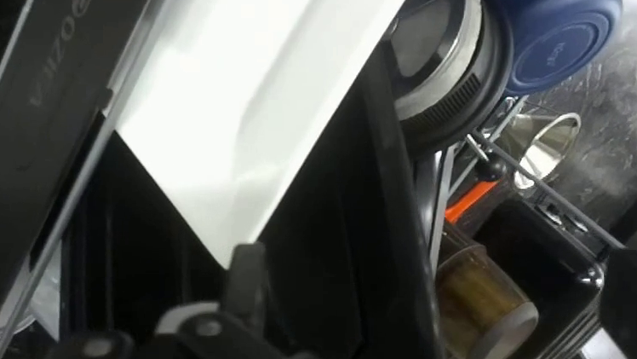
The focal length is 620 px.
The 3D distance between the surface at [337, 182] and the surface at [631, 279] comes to 10.7 centimetres.
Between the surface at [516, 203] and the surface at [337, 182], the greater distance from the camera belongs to the surface at [516, 203].
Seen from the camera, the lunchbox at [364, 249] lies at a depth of 21.4 centimetres.
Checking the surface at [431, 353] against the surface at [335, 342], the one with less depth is the surface at [431, 353].
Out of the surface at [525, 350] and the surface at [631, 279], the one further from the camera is the surface at [525, 350].
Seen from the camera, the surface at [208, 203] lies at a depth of 21.1 centimetres.
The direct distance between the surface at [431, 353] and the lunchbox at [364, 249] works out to 5.3 centimetres.
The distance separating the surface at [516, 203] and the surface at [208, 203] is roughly 89.3 centimetres.
